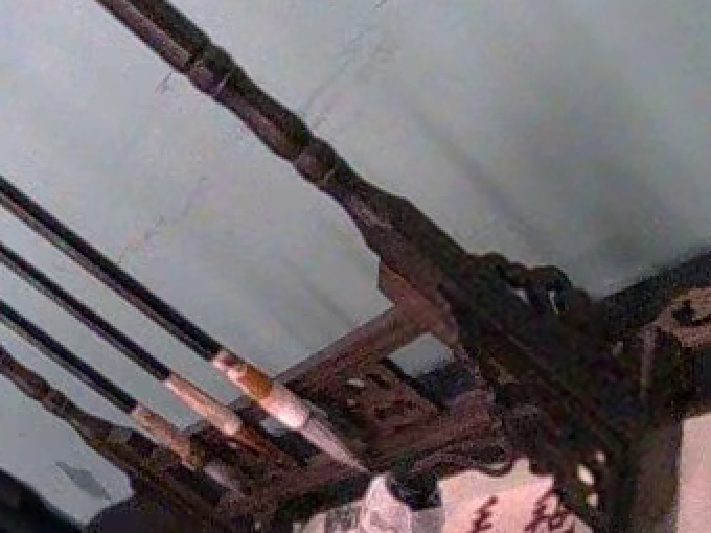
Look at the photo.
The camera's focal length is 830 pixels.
Operator: Given point (419, 47) and point (555, 396), return the one farther from the camera.
Robot: point (419, 47)
Operator: Given point (42, 488) and point (13, 279), return the one farther from the camera.
Robot: point (42, 488)
Operator: Given point (47, 479) and point (272, 63), return the one farther from the camera.
Robot: point (47, 479)
Operator: How far is point (465, 488) from me, looking through this camera? Measure in cm. Digits only.
Robot: 37.5
Operator: What's the distance between point (272, 63) and point (47, 479)? Measure in cm. Digits only.
Robot: 74.5
